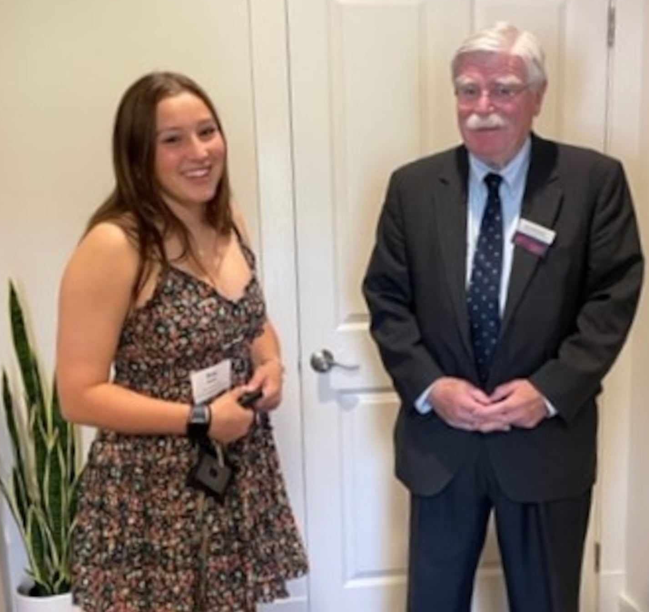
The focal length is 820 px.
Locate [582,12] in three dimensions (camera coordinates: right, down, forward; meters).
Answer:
(0.73, -0.83, 2.33)

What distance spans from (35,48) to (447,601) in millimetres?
1744

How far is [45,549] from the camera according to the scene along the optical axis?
7.19 ft

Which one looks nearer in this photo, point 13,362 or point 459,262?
point 459,262

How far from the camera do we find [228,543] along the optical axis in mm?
1639

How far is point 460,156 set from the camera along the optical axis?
186cm

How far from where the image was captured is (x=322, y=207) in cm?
232

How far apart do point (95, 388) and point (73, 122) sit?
960mm

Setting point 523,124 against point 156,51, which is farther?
point 156,51

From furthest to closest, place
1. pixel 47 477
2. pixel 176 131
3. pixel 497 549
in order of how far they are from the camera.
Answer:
pixel 497 549 > pixel 47 477 > pixel 176 131

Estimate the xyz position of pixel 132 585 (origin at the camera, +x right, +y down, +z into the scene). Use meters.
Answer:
(-0.38, 0.55, 1.60)

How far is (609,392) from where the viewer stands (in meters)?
2.51

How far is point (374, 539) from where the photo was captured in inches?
98.4

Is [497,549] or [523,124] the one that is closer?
[523,124]

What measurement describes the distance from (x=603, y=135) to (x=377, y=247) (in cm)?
92

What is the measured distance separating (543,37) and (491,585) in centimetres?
165

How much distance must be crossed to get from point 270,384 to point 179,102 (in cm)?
60

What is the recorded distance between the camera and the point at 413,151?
2.33 meters

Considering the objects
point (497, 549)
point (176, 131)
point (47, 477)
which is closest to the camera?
point (176, 131)

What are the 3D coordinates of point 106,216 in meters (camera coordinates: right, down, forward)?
(-0.41, -0.17, 1.54)

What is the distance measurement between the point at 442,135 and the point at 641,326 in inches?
32.0

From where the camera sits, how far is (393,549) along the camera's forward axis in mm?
2513

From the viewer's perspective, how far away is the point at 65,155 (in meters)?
2.21
